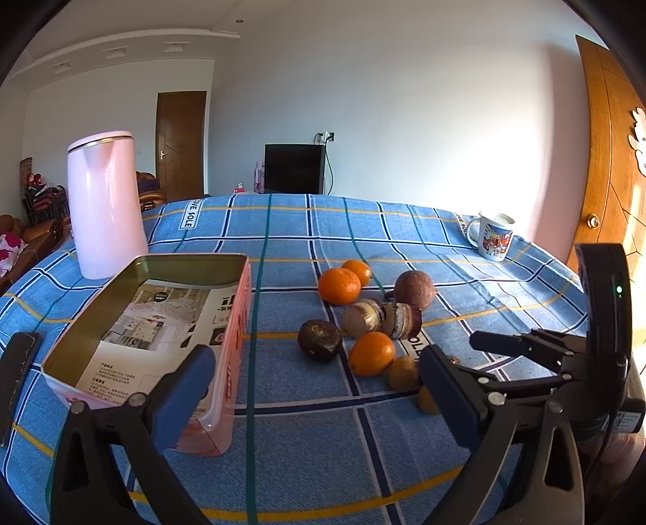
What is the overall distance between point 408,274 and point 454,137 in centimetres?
124.1

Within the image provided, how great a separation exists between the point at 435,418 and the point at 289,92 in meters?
2.51

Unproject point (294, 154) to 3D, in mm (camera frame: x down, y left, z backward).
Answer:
(-952, 164, -1752)

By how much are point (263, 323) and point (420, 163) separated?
54.31 inches

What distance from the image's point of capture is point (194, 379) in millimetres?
85

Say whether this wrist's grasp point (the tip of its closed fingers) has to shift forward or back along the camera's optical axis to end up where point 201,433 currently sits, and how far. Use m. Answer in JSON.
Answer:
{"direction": "back", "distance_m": 0.033}

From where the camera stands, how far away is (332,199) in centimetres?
50.2

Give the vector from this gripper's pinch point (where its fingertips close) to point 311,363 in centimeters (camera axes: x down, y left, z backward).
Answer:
(3.7, 0.4, -6.5)

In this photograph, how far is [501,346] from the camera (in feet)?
0.53

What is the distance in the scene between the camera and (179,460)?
10.5cm

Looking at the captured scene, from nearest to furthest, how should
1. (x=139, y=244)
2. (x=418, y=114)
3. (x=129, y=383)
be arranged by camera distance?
(x=129, y=383) < (x=139, y=244) < (x=418, y=114)

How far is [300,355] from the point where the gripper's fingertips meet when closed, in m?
0.08

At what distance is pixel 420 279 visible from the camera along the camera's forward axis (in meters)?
0.25

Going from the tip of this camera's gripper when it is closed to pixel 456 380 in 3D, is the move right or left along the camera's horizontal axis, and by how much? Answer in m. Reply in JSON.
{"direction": "right", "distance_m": 0.052}

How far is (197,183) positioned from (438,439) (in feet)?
15.66

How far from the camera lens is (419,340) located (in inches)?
8.99

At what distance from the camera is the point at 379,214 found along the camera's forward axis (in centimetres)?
49.9

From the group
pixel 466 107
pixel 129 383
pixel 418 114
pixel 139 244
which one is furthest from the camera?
pixel 418 114

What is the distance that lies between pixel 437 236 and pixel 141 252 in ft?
1.91

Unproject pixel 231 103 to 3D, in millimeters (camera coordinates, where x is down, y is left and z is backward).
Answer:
(-2405, 1173, -2683)

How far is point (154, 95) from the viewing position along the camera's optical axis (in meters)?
2.56

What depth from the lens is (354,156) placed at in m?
1.56

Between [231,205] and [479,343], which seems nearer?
[479,343]

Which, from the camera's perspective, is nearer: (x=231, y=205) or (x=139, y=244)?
(x=139, y=244)

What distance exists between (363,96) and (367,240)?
4.796 ft

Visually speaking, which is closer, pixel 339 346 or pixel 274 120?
pixel 339 346

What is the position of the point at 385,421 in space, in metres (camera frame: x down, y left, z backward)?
(0.102, -0.049, -0.148)
